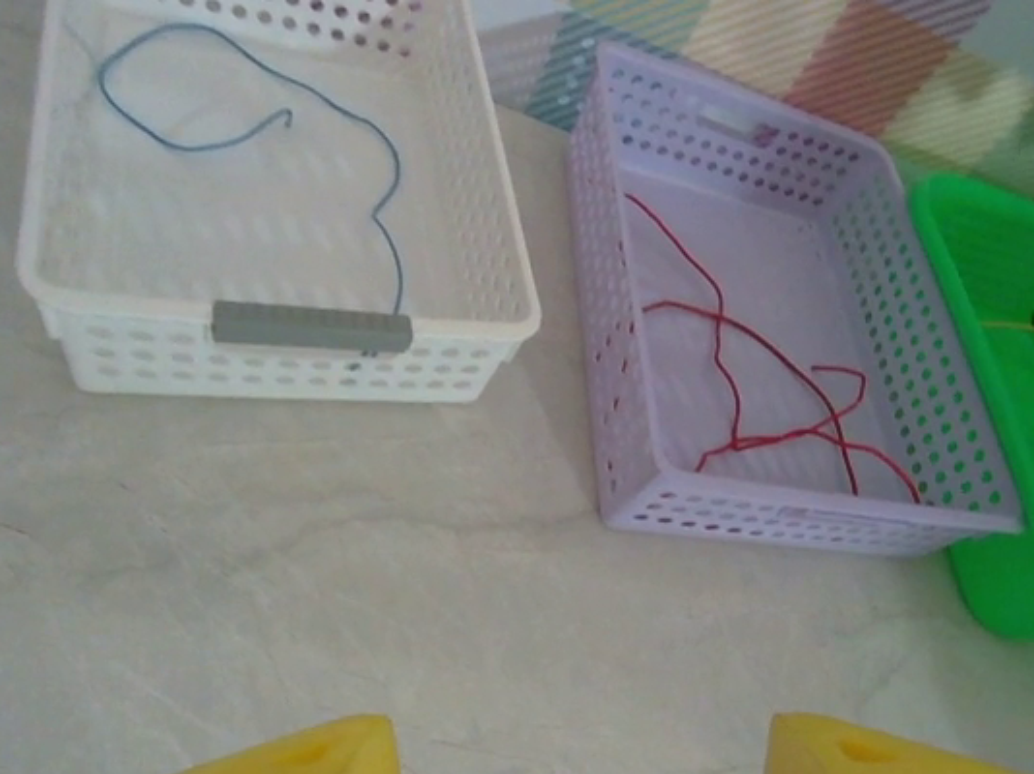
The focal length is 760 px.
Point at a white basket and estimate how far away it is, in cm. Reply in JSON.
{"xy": [146, 237], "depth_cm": 39.1}
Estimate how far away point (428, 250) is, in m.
0.461
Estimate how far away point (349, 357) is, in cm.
34.9
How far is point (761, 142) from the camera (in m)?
0.579
